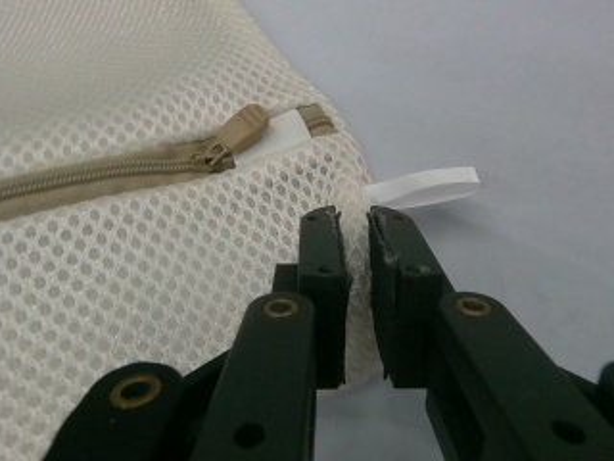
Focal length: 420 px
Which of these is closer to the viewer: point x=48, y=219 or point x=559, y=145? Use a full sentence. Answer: From the camera's viewpoint, the closer of point x=48, y=219 and point x=559, y=145 is point x=48, y=219.
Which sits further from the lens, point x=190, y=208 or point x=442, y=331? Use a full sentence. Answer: Comparing how far point x=442, y=331 and point x=190, y=208 are from the camera, the farther is point x=190, y=208.
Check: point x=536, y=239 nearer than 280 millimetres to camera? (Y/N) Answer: Y
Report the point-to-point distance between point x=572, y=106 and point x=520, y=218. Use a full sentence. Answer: The distance of point x=572, y=106 from point x=520, y=218 is about 57 millimetres.
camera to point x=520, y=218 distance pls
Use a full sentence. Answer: The distance from the camera to point x=520, y=218 is 151 millimetres.
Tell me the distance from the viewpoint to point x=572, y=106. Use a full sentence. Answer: Point x=572, y=106 has a depth from the camera of 166 millimetres.
